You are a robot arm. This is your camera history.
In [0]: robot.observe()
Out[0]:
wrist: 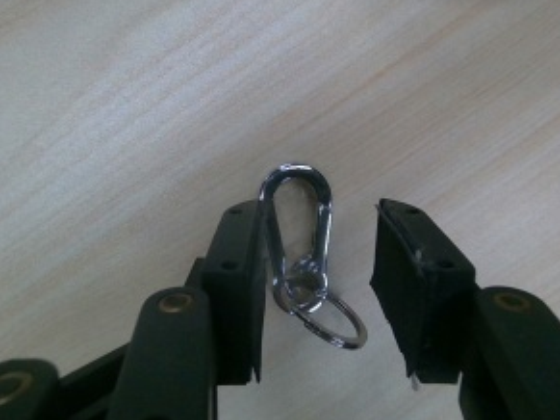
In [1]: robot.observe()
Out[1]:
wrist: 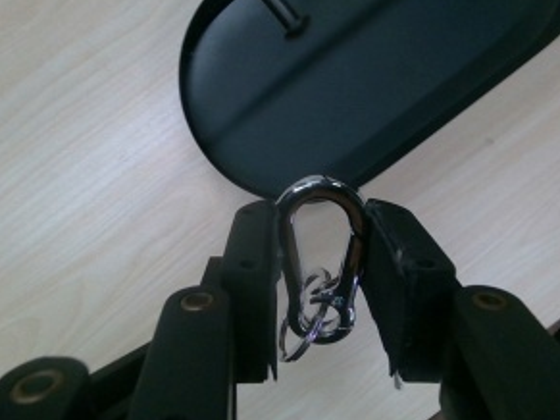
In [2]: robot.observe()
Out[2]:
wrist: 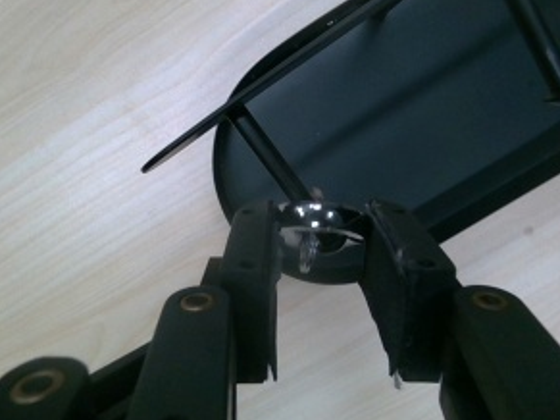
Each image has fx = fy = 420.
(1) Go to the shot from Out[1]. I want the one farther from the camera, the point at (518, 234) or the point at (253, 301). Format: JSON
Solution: {"answer": "point at (518, 234)"}
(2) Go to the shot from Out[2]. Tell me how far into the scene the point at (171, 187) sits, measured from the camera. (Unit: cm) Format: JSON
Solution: {"answer_cm": 28.0}
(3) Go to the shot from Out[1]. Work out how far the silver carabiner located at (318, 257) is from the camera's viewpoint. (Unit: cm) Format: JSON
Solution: {"answer_cm": 30.2}
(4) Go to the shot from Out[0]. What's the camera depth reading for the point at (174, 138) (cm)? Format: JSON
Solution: {"answer_cm": 12.6}
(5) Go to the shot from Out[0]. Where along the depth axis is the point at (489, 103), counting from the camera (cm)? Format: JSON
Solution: {"answer_cm": 14.0}
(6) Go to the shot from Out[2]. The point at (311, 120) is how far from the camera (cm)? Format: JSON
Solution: {"answer_cm": 27.0}
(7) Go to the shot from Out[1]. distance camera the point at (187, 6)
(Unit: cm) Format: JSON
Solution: {"answer_cm": 27.2}
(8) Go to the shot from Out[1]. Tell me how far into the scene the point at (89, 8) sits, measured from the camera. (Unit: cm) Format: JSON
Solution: {"answer_cm": 26.7}
